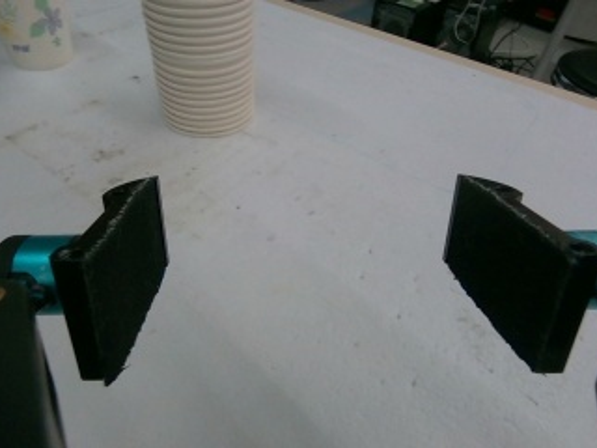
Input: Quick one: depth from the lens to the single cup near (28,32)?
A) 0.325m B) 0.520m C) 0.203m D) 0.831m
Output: A
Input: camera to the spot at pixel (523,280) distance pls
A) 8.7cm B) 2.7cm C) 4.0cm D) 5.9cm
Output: A
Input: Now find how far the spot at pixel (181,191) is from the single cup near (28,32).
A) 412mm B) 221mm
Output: B
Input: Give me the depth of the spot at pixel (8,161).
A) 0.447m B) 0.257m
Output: B
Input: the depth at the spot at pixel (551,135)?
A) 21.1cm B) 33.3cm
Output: B
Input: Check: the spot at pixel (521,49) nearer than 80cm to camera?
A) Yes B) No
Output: B
